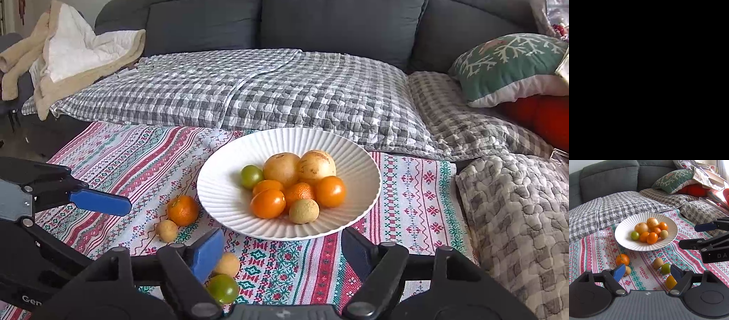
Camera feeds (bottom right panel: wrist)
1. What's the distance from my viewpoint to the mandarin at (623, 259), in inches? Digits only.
8.8
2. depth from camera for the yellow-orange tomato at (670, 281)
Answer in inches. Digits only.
7.1
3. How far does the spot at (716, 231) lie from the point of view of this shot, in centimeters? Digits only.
30.9
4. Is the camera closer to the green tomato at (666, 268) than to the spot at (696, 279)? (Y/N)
N
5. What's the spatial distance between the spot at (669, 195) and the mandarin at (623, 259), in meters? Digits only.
0.511
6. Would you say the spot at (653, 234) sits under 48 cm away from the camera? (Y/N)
Y
